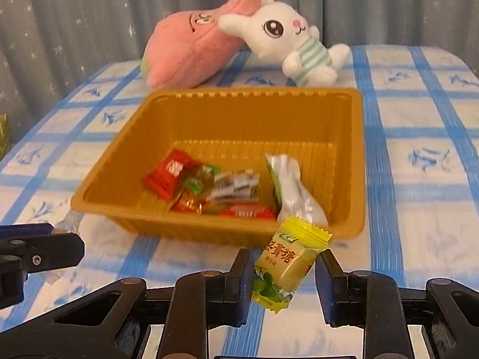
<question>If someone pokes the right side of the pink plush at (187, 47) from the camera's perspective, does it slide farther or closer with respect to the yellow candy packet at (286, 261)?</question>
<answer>farther</answer>
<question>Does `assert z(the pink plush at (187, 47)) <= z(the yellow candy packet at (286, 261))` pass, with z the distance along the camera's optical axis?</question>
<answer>no</answer>
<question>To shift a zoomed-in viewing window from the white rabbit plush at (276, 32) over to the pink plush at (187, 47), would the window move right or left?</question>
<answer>left</answer>
